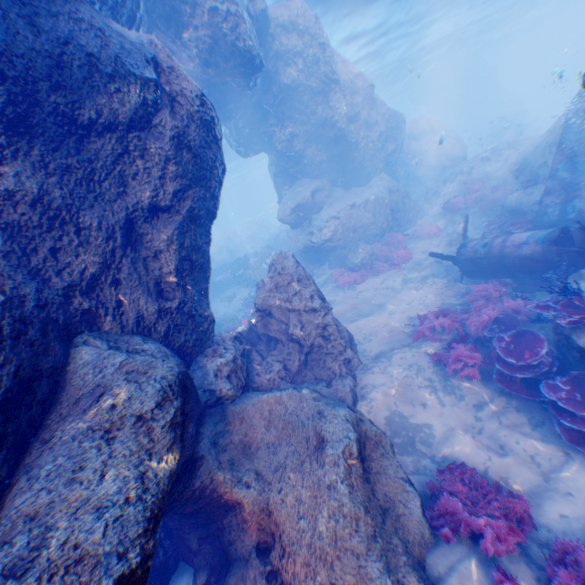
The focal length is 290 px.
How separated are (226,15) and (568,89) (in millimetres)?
93943

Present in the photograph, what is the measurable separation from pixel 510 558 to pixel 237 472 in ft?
14.3

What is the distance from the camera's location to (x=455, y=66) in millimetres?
42188

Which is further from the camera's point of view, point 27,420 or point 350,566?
point 350,566

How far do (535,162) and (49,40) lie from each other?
17765mm

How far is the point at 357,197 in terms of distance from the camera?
16328 millimetres

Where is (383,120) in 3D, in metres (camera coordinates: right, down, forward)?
(5.95, -11.28, 19.14)

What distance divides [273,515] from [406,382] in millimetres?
5041

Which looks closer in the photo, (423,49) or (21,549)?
(21,549)

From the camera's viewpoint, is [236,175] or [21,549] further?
[236,175]

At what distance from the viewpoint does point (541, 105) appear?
57531mm

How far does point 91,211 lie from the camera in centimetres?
475

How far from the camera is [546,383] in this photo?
5.93 metres

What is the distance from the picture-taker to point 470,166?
18500mm

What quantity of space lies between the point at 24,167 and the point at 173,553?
6438 mm

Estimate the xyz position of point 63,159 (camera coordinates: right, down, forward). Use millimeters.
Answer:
(-3474, -2018, 4438)

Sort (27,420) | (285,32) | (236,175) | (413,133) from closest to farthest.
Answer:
(27,420) → (285,32) → (413,133) → (236,175)

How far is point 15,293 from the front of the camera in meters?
3.38

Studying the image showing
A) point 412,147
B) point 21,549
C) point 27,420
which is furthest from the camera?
point 412,147

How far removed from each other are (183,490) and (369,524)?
2.69 metres

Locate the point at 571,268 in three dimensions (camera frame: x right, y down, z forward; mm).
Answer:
(7548, -655, 7906)

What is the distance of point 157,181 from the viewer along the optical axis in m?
5.48

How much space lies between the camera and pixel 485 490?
5188 mm
